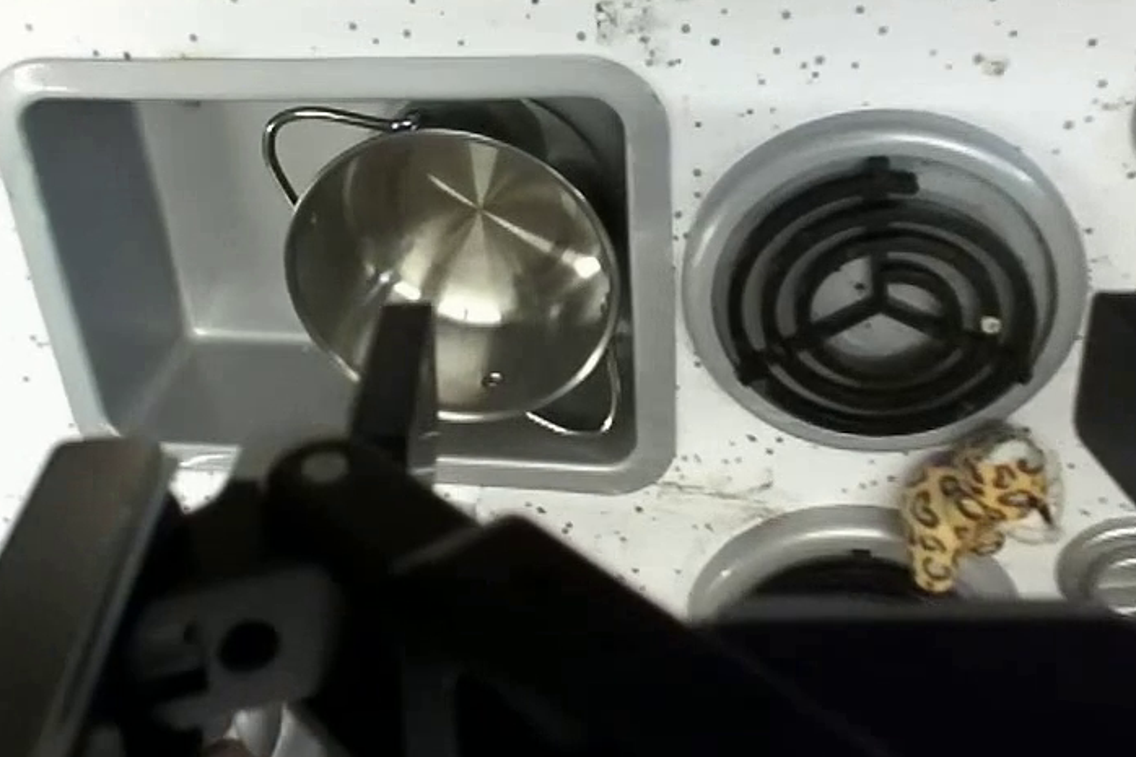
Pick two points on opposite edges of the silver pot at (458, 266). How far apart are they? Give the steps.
Physical size ≈ 12.8 cm
Opposite edges: (300, 199), (609, 345)
Size in the image = √((609 − 300)² + (345 − 199)²) = 342 px
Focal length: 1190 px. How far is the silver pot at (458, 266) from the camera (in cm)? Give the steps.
Distance = focal length × physical size / size in the image = 1190 × 12.8 / 342 = 44.5 cm
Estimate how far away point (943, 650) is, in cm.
9.4
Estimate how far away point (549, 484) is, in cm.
11.7
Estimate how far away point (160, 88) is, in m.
0.419
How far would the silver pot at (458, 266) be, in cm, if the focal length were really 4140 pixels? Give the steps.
Distance = focal length × physical size / size in the image = 4140 × 12.8 / 342 = 154.9 cm
